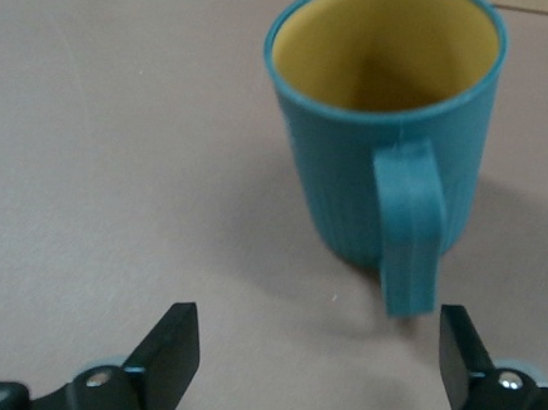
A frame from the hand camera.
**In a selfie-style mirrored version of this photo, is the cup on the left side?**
yes

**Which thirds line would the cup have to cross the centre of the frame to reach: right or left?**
left

